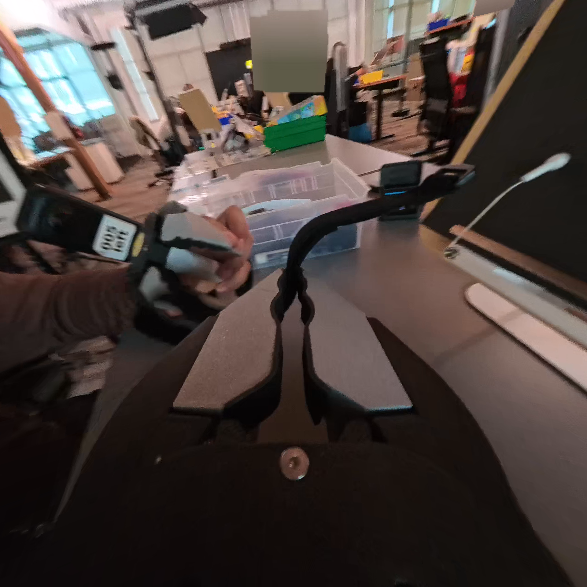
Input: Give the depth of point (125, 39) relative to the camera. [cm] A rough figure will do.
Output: Depth: 467cm.
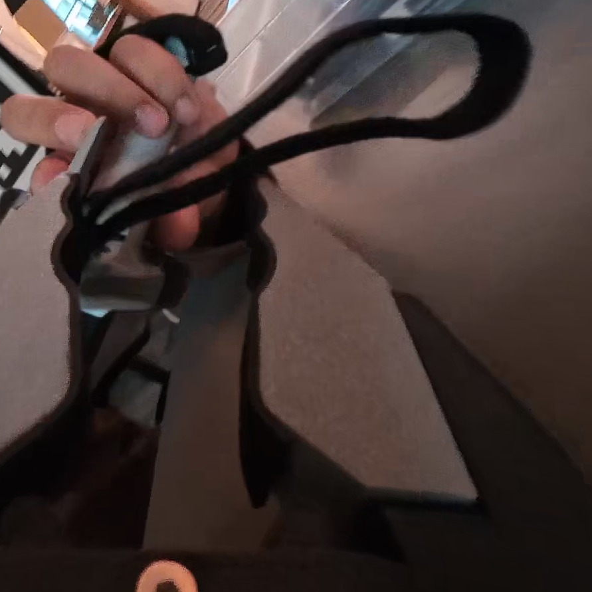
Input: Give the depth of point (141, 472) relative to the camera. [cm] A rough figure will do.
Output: Depth: 48cm.
